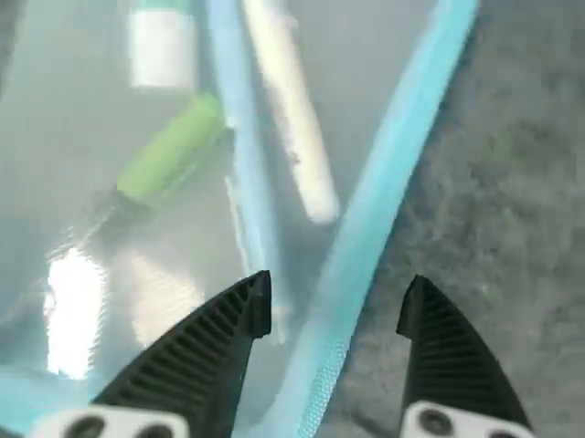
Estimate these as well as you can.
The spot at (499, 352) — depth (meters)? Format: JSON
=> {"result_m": 0.147}
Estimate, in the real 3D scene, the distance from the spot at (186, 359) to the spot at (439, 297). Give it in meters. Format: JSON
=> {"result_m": 0.070}
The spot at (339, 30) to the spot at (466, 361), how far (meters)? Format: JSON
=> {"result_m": 0.115}
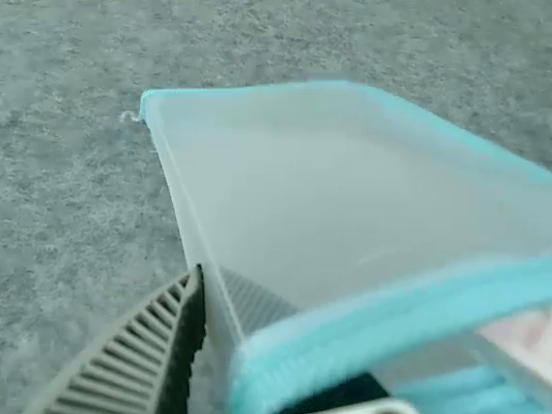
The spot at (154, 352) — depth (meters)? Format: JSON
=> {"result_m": 0.098}
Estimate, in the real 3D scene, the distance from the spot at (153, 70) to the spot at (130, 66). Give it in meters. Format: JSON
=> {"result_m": 0.014}
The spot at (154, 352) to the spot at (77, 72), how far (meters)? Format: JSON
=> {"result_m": 0.206}
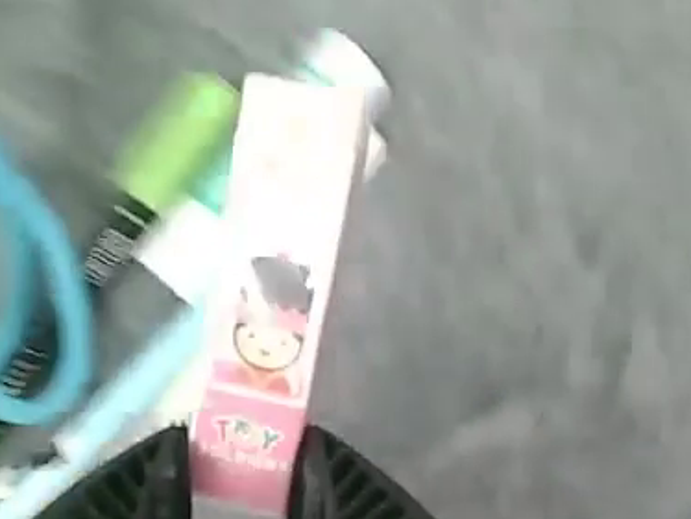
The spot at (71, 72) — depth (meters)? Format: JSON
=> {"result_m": 0.229}
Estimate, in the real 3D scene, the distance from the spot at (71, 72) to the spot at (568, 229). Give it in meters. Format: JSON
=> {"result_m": 0.152}
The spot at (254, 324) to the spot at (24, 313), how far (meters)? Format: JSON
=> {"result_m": 0.116}
